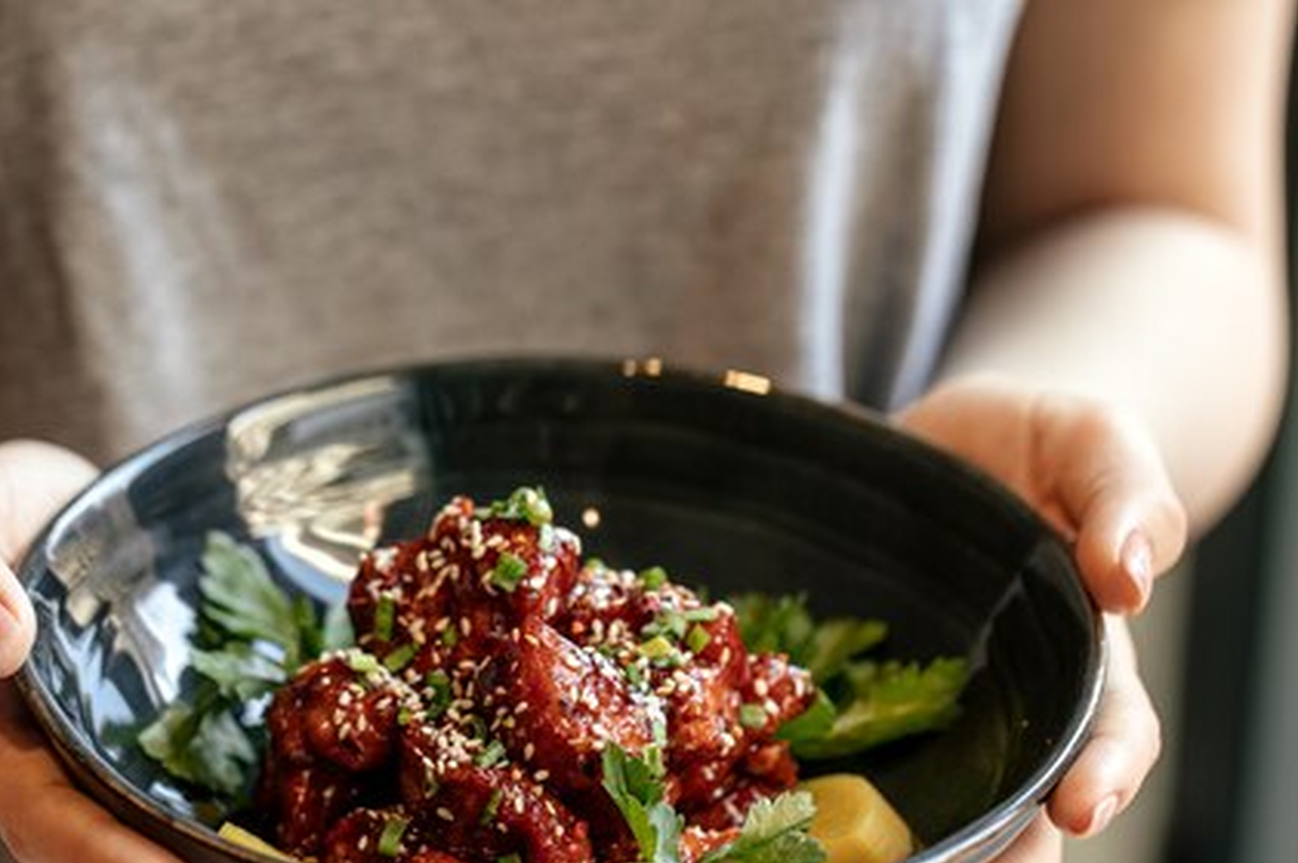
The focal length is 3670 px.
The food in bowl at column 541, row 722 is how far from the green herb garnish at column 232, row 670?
3.4 in

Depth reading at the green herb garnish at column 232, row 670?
31.1 in

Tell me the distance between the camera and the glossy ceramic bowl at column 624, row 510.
33.0 in

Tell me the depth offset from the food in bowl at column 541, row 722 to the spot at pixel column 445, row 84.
5.6 in

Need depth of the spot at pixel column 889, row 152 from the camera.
35.6 in

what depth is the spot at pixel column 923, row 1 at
34.3 in

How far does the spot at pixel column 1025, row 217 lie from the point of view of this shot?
38.6 in

